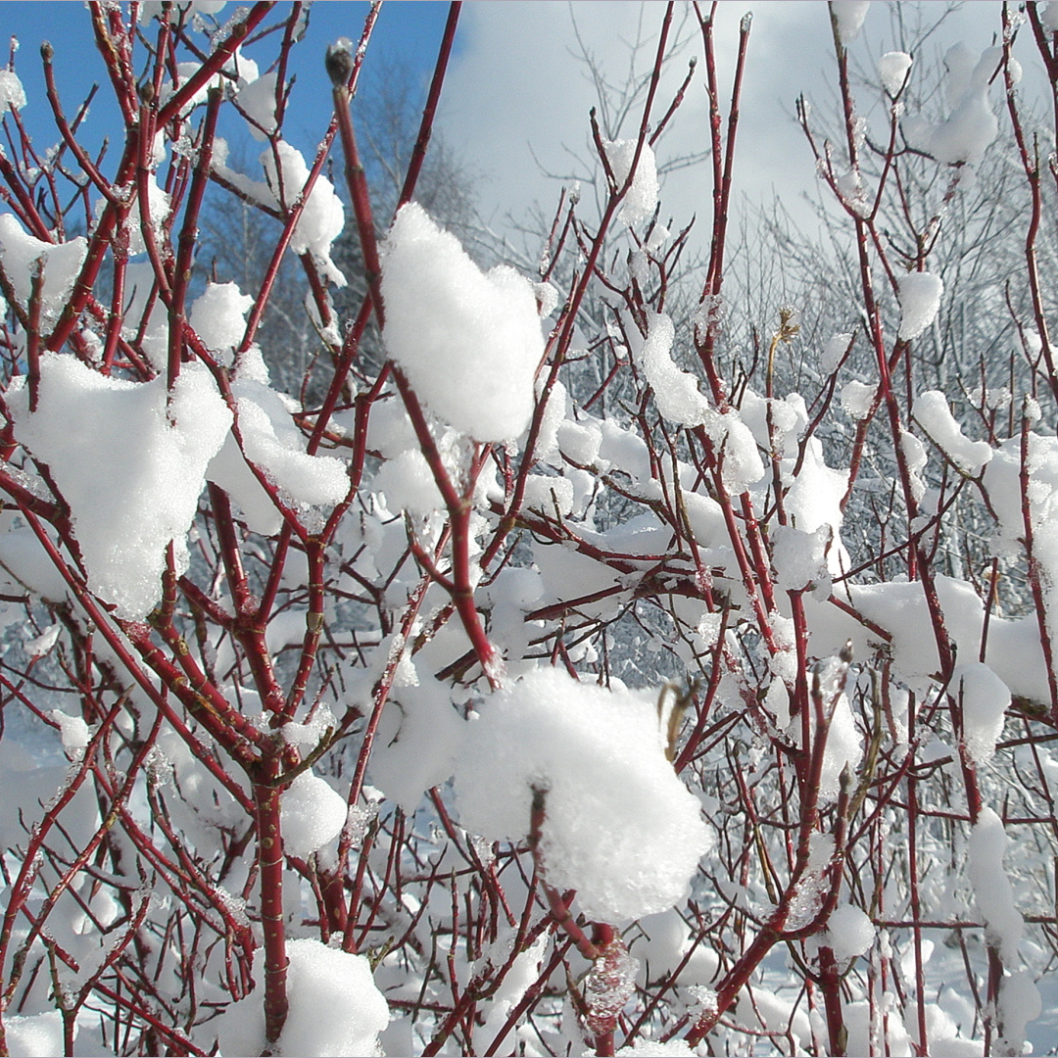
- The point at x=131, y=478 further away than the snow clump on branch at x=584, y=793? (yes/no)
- Yes
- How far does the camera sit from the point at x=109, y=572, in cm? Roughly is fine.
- Approx. 53 cm
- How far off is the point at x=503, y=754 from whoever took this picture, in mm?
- Approx. 460 mm
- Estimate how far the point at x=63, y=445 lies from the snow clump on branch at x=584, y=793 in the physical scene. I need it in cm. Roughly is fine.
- Approx. 31 cm
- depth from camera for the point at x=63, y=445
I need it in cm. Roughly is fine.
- Approx. 53 cm
